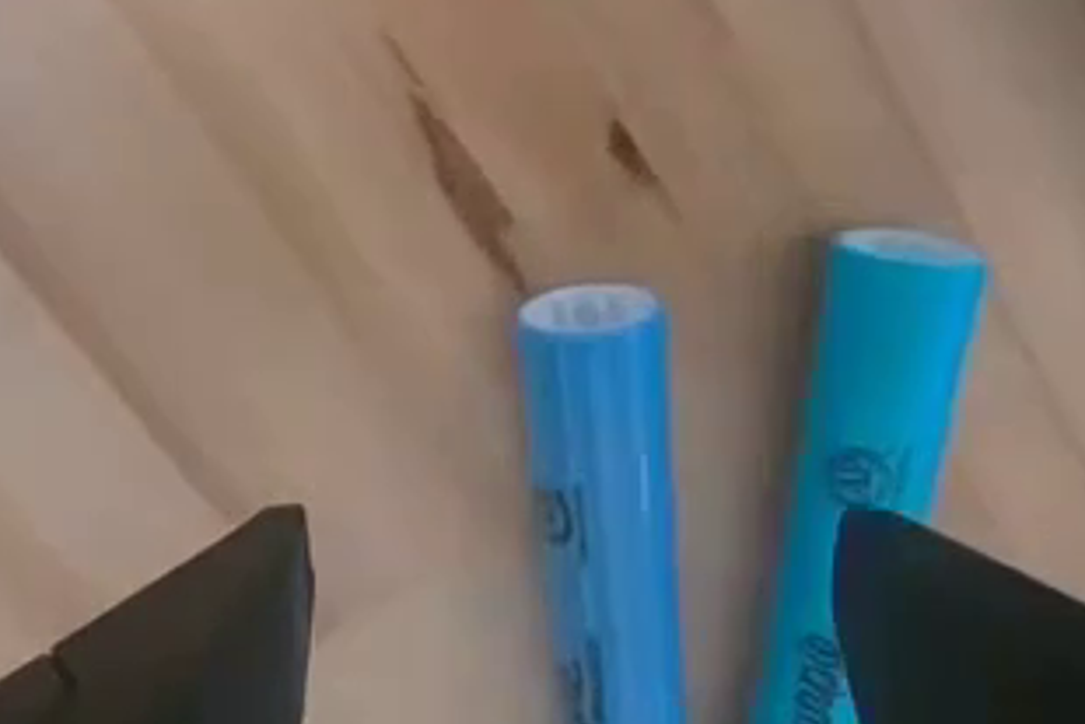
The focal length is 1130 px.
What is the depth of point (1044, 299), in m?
0.148
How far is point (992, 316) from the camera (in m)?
0.149
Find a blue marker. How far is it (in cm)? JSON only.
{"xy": [596, 327], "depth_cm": 13.1}
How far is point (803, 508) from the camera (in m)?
0.146
